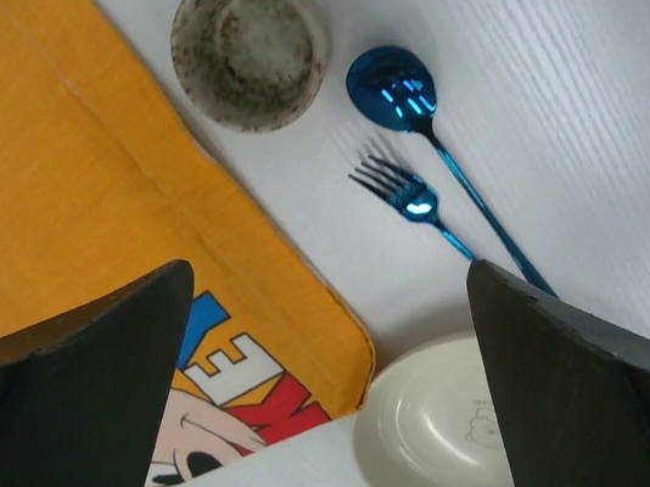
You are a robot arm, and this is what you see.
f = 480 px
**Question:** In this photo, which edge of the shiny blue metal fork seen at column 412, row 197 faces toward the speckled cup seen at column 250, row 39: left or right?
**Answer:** left

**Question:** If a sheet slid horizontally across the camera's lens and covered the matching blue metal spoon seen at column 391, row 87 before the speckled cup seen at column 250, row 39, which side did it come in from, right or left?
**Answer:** right

